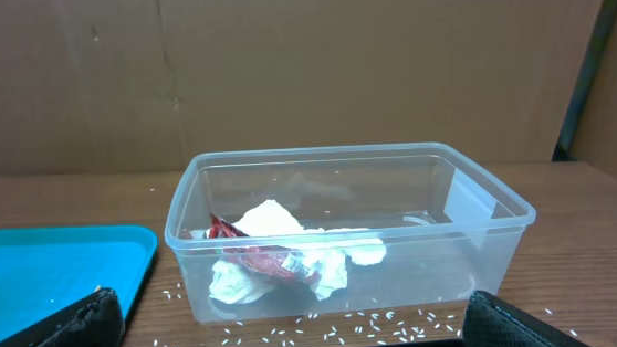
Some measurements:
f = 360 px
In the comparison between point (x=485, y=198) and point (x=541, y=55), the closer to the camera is point (x=485, y=198).
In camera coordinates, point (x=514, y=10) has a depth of 22.1 inches.
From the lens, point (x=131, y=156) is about 24.1 inches away.
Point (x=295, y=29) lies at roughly 21.5 inches from the camera.
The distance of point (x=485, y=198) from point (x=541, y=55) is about 14.2 inches.
